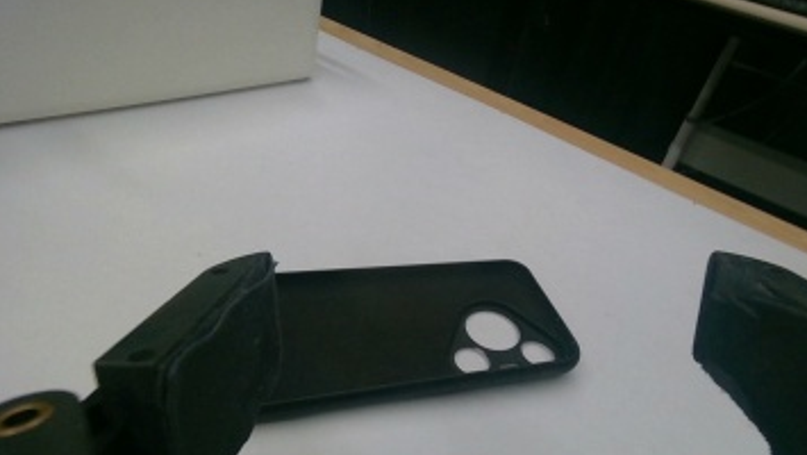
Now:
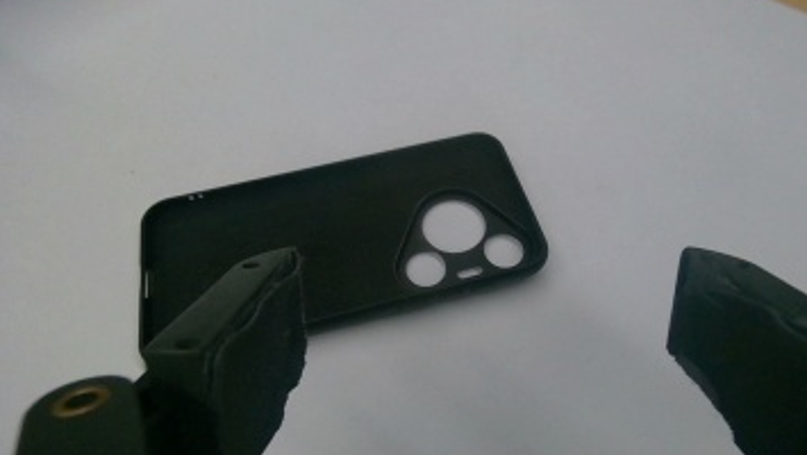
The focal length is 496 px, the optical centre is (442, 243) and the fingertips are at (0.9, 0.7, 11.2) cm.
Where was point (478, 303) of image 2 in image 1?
[520, 393]
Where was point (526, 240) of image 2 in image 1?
[556, 346]
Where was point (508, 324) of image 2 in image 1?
[549, 413]
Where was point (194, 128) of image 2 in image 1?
[257, 228]
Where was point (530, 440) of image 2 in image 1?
out of view
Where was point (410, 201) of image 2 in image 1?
[453, 305]
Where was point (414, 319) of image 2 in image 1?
[464, 401]
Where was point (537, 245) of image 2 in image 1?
[568, 347]
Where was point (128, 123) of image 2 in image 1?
[198, 217]
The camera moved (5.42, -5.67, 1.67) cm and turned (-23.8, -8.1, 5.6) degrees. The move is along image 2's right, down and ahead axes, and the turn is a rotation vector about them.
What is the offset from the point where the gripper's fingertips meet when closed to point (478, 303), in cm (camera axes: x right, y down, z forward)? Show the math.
In image 1: (520, 393)
Lens distortion: small
Corrected for the turn = (520, 393) rotated by (23.8, 8.1, -5.6) degrees = (595, 172)
Shift in y = 172 - 303 = -131 px
Pixels from centre = 172 - 243 = -71 px
Depth = (focal length × move down - pixels from centre × move ahead) / shift = (496 × (-5.67) - (-71) × 1.67) / (-131) = (-2812.32 - (-118.57)) / (-131) = -2693.75 / (-131) = 20.6 cm
Right of the camera = (x - centre x) × depth / focal length = (478 - 442) × 20.6 / 496 = 1.5 cm
Down from the camera = (y - centre y) × depth / focal length = (303 - 243) × 20.6 / 496 = 2.5 cm
Offset = (right, down, depth) - fingertips = (1.5, 2.5, 20.6) - (0.9, 0.7, 11.2) = (0.6, 1.8, 9.4) cm
Between the fingers? no
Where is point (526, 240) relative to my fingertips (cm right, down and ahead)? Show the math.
In image 1: (556, 346)
Lens distortion: small
Corrected for the turn = (556, 346) rotated by (23.8, 8.1, -5.6) degrees = (634, 121)
Shift in y = 121 - 240 = -119 px
Pixels from centre = 121 - 243 = -122 px
Depth = (focal length × move down - pixels from centre × move ahead) / shift = (496 × (-5.67) - (-122) × 1.67) / (-119) = (-2812.32 - (-203.74)) / (-119) = -2608.58 / (-119) = 21.9 cm
Right of the camera = (x - centre x) × depth / focal length = (526 - 442) × 21.9 / 496 = 3.7 cm
Down from the camera = (y - centre y) × depth / focal length = (240 - 243) × 21.9 / 496 = -0.1 cm
Offset = (right, down, depth) - fingertips = (3.7, -0.1, 21.9) - (0.9, 0.7, 11.2) = (2.8, -0.8, 10.7) cm
Between the fingers? no
